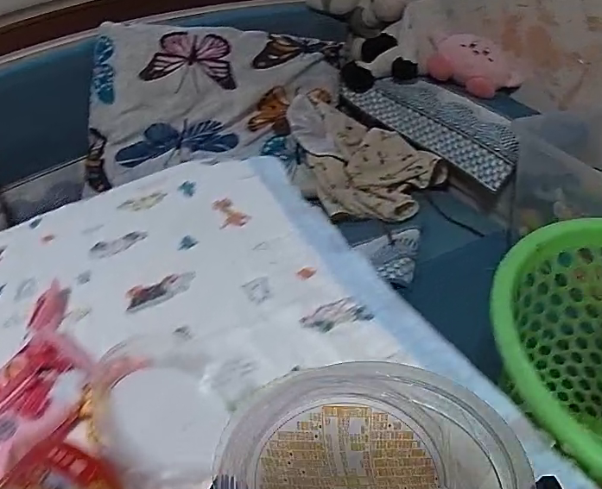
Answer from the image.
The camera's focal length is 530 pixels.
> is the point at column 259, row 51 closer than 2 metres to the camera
yes
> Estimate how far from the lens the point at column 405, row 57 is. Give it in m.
1.201 metres
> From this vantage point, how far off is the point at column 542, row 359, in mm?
444 millimetres
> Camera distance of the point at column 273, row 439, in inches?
4.5 inches
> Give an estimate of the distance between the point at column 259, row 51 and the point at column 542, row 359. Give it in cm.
99.1 centimetres
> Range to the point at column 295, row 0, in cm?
137.8 centimetres
